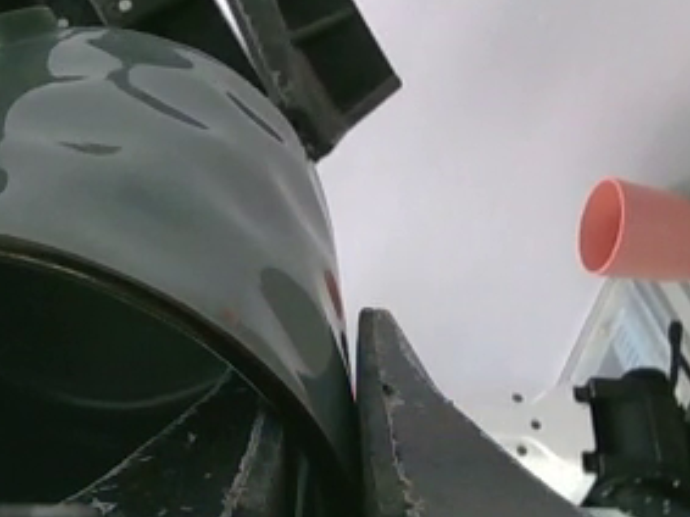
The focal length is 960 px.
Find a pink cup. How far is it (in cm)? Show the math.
Location: (640, 232)
Opposite edges: (652, 280), (662, 190)
Size in pixels = sqrt((662 - 652)^2 + (280 - 190)^2) = 91 px
Actual size: about 7.1 cm
Depth = focal length * actual size / size in pixels = 960 * 7.1 / 91 = 74.9 cm
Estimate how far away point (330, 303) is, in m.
0.124
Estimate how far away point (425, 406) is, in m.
0.100
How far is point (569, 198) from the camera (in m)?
0.907
